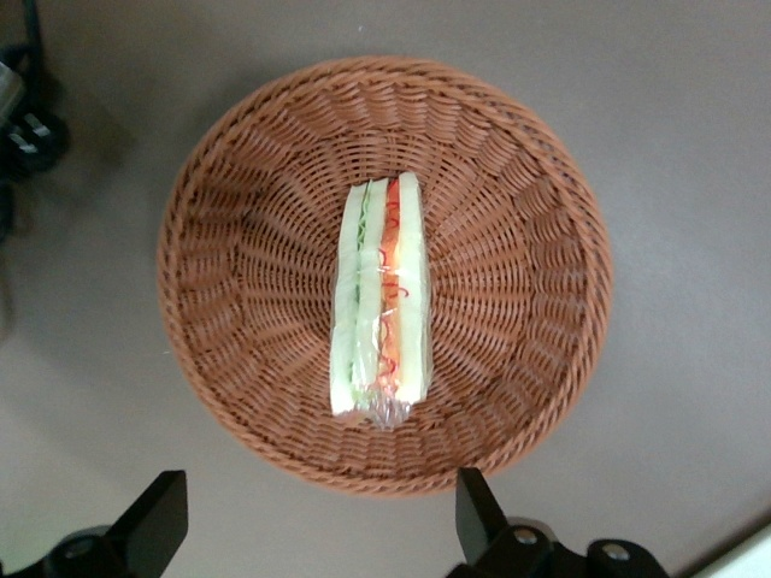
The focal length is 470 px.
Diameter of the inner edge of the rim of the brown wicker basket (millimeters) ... 271
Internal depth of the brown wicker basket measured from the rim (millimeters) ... 47
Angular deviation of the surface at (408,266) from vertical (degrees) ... 55
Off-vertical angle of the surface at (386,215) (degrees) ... 46
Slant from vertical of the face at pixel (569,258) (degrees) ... 34
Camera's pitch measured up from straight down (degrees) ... 15
